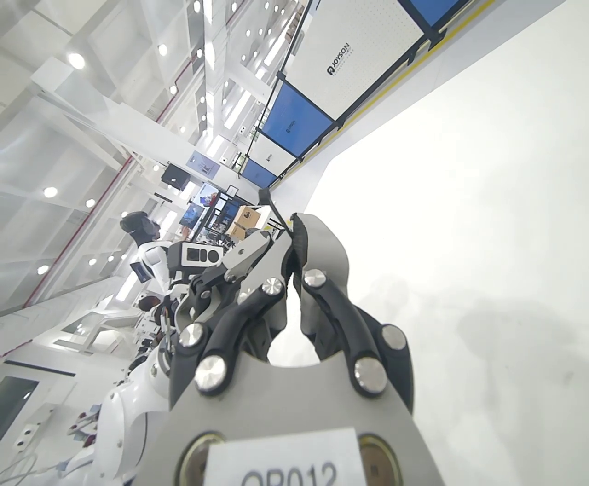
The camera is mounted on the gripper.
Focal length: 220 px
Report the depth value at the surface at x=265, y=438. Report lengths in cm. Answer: About 4.8 cm.
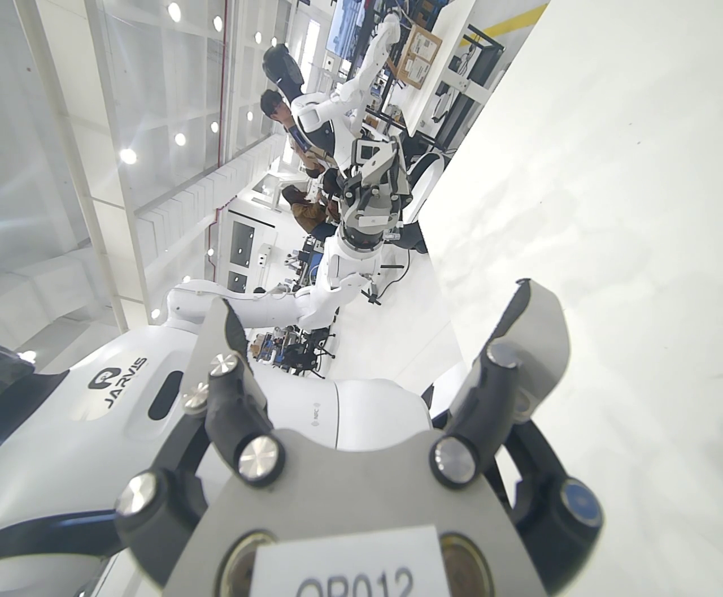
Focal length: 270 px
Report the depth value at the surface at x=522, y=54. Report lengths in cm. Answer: About 45.1 cm.
